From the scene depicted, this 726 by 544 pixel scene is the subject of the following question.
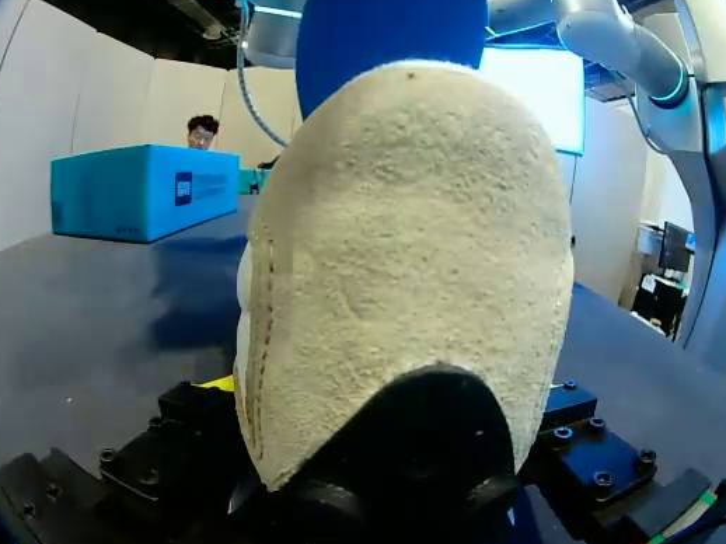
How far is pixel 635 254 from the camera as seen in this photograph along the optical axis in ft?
6.094

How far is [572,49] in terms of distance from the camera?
0.273 meters

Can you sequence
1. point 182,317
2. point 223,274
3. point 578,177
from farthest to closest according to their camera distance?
point 578,177 → point 223,274 → point 182,317

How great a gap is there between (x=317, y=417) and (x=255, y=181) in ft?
6.231

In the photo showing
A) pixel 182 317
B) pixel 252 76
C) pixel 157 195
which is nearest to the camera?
pixel 182 317

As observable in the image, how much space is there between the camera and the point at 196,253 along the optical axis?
335 mm

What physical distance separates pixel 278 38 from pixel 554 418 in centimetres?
34.7

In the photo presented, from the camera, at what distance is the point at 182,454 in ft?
0.160

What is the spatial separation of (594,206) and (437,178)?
8.814ft

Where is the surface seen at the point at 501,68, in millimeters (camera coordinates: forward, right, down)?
(1285, 791, -1183)

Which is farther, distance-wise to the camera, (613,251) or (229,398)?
(613,251)

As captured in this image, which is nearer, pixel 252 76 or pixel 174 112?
pixel 174 112

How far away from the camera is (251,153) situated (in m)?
2.374

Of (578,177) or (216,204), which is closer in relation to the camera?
(216,204)

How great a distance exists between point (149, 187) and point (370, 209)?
418 mm

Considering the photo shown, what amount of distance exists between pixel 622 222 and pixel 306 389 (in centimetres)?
293.9

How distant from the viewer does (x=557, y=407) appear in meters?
0.064

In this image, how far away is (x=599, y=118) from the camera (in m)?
1.642

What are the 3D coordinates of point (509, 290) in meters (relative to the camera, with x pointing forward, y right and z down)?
(0.050, 0.027, 0.004)

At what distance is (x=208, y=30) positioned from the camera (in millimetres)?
3087

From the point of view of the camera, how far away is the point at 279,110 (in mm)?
2240

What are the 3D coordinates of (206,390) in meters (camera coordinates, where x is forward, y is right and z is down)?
(0.072, -0.045, 0.034)

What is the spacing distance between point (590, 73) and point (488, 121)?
319.9cm
